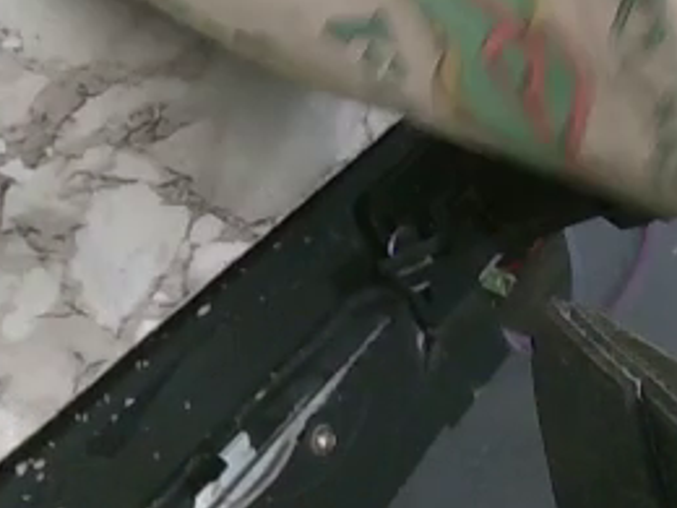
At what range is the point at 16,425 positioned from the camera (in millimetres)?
319

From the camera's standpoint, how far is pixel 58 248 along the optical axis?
340 millimetres

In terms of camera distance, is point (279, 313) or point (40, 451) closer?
point (40, 451)

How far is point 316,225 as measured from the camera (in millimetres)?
436

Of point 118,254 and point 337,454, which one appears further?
point 337,454

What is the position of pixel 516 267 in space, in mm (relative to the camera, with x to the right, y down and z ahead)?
(93, 6, 542)

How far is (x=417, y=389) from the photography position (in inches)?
18.21

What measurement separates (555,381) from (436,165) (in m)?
0.35

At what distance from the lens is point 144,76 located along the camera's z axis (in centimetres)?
37.8

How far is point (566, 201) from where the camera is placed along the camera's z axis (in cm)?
47.1

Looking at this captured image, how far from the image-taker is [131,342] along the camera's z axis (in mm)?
356

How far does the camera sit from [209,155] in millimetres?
397

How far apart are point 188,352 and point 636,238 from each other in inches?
14.42

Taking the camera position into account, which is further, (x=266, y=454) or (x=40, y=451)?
(x=266, y=454)

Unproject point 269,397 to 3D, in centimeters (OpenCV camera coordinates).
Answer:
(-2.7, 5.5, 39.9)

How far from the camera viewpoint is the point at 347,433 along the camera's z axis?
425 millimetres

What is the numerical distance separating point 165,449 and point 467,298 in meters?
0.19

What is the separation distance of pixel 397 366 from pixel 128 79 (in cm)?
17.4

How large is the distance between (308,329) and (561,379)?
0.944 ft

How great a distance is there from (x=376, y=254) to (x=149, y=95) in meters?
0.13

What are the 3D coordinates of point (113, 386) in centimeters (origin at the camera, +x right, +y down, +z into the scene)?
(-7.7, 4.5, 35.0)
